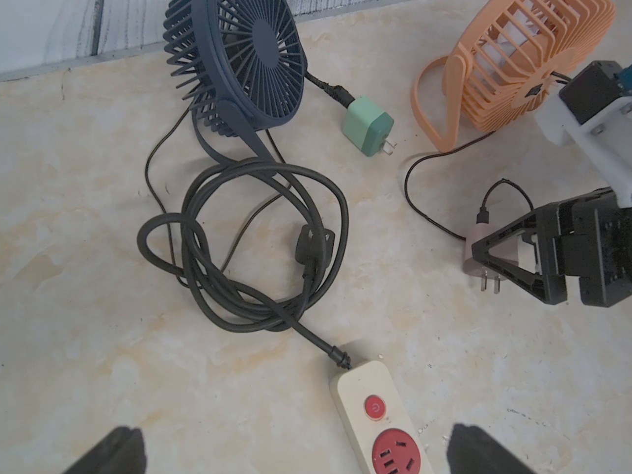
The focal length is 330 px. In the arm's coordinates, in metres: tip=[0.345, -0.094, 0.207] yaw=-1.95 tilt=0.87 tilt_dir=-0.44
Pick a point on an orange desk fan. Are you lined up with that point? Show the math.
Orange desk fan: pixel (541, 24)
Going straight down, the gripper lands at: (268, 408)
Offset right in the picture ≈ 0.217 m
Offset up in the picture ≈ 0.274 m
Picture right, in the arm's axes = (cos(yaw), sin(yaw)) = (cos(-1.95), sin(-1.95)) = (-0.370, -0.929)
Picture up, in the arm's axes = (-sin(yaw), cos(yaw)) = (0.929, -0.370)
Move = offset right × picture right + offset up × picture up = 0.217 × (-0.370, -0.929) + 0.274 × (0.929, -0.370) = (0.174, -0.303) m
Target = tip + move = (0.345, -0.094) + (0.174, -0.303) = (0.519, -0.397) m
Distance to move = √(0.174² + (-0.303)²) = 0.349 m
Lined up (within 0.02 m)? 0.349 ≥ 0.02, so no
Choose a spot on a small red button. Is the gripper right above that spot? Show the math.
Small red button: pixel (375, 408)
Going straight down, the gripper lands at: (268, 408)
Offset right in the picture ≈ 0.081 m
Offset up in the picture ≈ 0.000 m
Picture right, in the arm's axes = (cos(yaw), sin(yaw)) = (cos(-1.95), sin(-1.95)) = (-0.370, -0.929)
Picture up, in the arm's axes = (-sin(yaw), cos(yaw)) = (0.929, -0.370)
Move = offset right × picture right + offset up × picture up = 0.081 × (-0.370, -0.929) + 0.000 × (0.929, -0.370) = (-0.030, -0.075) m
Target = tip + move = (0.345, -0.094) + (-0.030, -0.075) = (0.315, -0.169) m
Distance to move = √((-0.030)² + (-0.075)²) = 0.081 m
Lined up (within 0.02 m)? 0.081 ≥ 0.02, so no
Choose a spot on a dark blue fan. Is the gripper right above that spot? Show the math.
Dark blue fan: pixel (231, 34)
Going straight down, the gripper lands at: (268, 408)
Offset right in the picture ≈ -0.038 m
Offset up in the picture ≈ 0.259 m
Picture right, in the arm's axes = (cos(yaw), sin(yaw)) = (cos(-1.95), sin(-1.95)) = (-0.370, -0.929)
Picture up, in the arm's axes = (-sin(yaw), cos(yaw)) = (0.929, -0.370)
Move = offset right × picture right + offset up × picture up = -0.038 × (-0.370, -0.929) + 0.259 × (0.929, -0.370) = (0.255, -0.061) m
Target = tip + move = (0.345, -0.094) + (0.255, -0.061) = (0.600, -0.155) m
Distance to move = √(0.255² + (-0.061)²) = 0.262 m
Lined up (within 0.02 m)? 0.262 ≥ 0.02, so no
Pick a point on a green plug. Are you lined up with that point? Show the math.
Green plug: pixel (368, 122)
Going straight down, the gripper lands at: (268, 408)
Offset right in the picture ≈ 0.095 m
Offset up in the picture ≈ 0.243 m
Picture right, in the arm's axes = (cos(yaw), sin(yaw)) = (cos(-1.95), sin(-1.95)) = (-0.370, -0.929)
Picture up, in the arm's axes = (-sin(yaw), cos(yaw)) = (0.929, -0.370)
Move = offset right × picture right + offset up × picture up = 0.095 × (-0.370, -0.929) + 0.243 × (0.929, -0.370) = (0.191, -0.178) m
Target = tip + move = (0.345, -0.094) + (0.191, -0.178) = (0.536, -0.272) m
Distance to move = √(0.191² + (-0.178)²) = 0.261 m
Lined up (within 0.02 m)? 0.261 ≥ 0.02, so no
